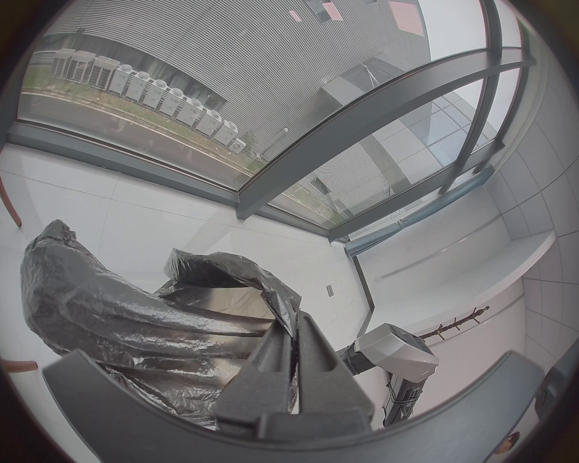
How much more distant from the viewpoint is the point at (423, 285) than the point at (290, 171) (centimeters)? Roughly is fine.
121 cm
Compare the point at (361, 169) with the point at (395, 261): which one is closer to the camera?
the point at (361, 169)
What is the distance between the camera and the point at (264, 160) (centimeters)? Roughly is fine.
72 cm
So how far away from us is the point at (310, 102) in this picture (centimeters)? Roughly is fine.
51 cm
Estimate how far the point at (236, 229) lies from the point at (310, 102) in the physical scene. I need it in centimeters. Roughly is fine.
71 cm
